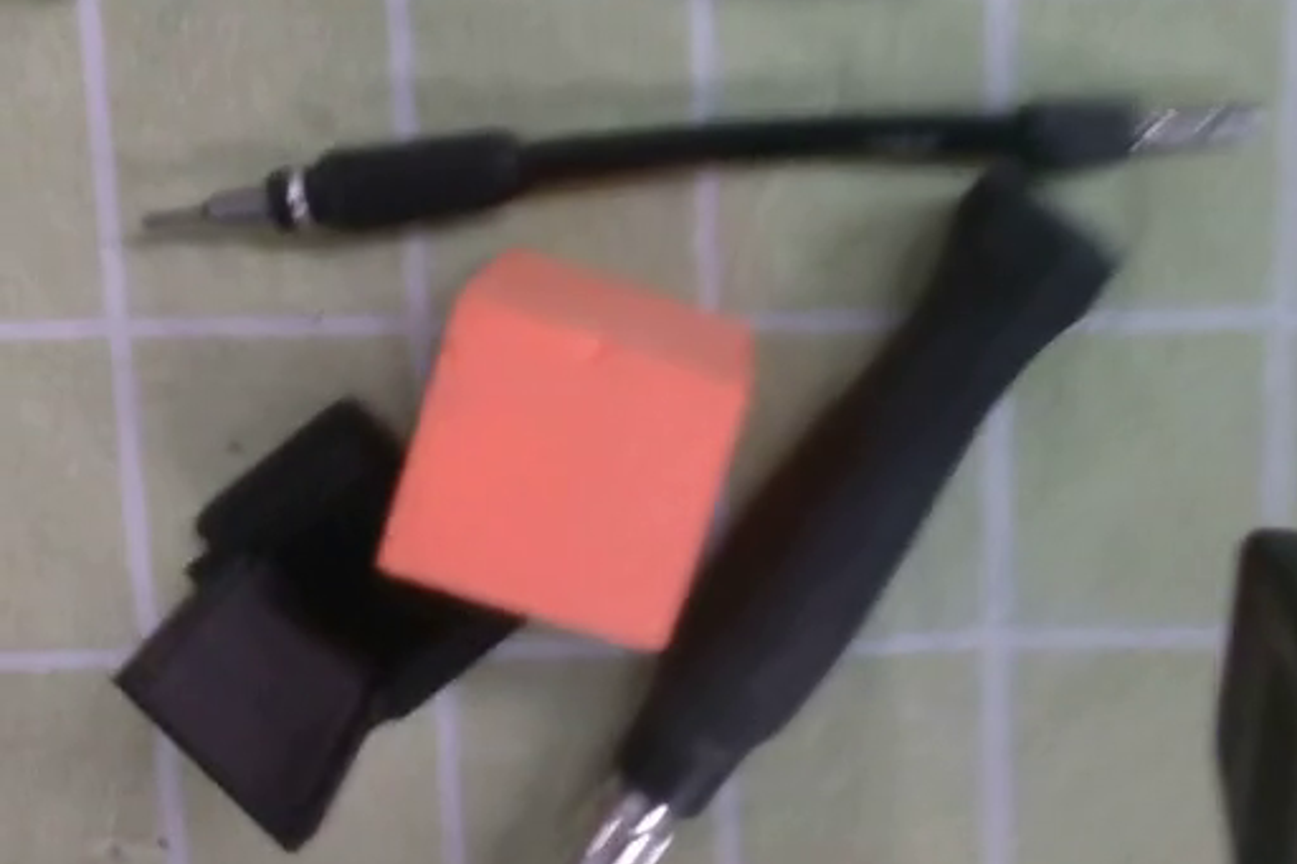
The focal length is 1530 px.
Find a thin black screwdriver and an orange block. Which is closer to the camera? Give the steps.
Thin black screwdriver: at (419, 181), depth ≈ 19.5 cm
Orange block: at (588, 396), depth ≈ 17.4 cm
Comparison: 17.4 < 19.5
Answer: orange block
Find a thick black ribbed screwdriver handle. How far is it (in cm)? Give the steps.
Pixel: (796, 578)
Edge pixels: (641, 792), (1054, 215)
Size in the image = √((1054 − 641)² + (792 − 215)²) = 710 px
True size ≈ 9.3 cm
Distance from the camera = focal length × true size ÷ size in the image = 1530 × 9.3 ÷ 710 = 20.0 cm
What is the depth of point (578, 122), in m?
0.204
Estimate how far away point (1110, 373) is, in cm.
21.3
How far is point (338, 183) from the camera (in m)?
0.194
